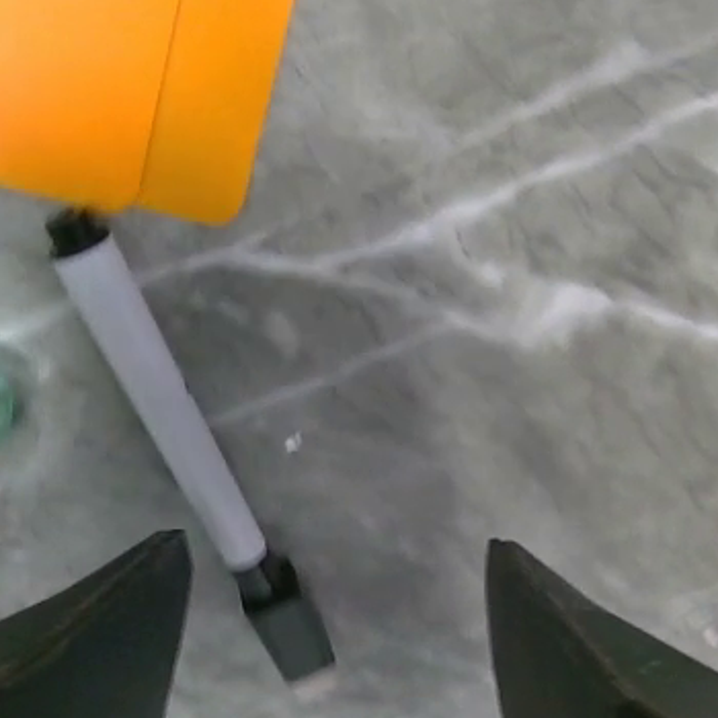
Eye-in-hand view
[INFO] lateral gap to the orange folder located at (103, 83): 3.2 centimeters to the left
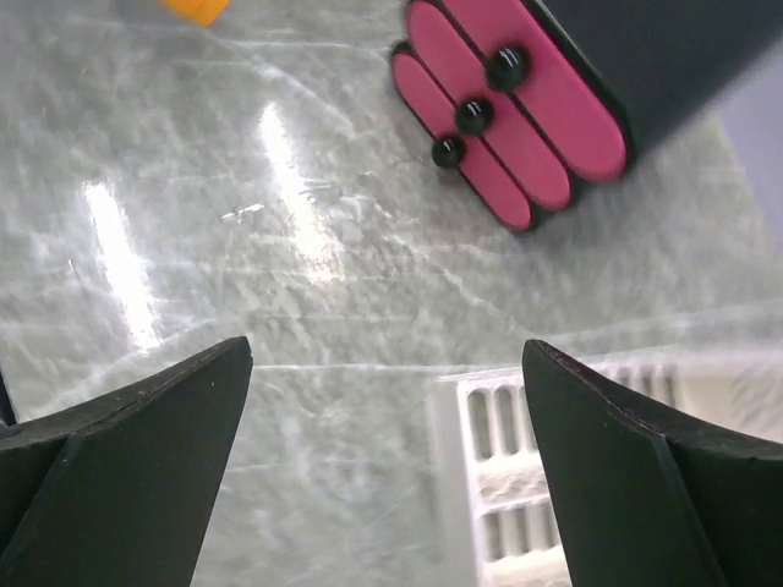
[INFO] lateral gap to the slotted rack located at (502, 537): 8.9 centimeters to the right
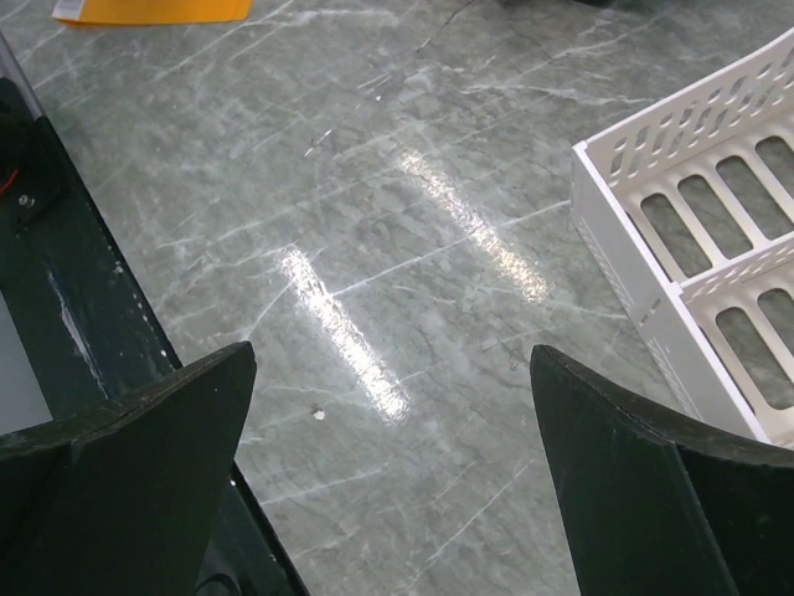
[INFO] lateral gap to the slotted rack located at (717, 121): 17.6 centimeters to the right
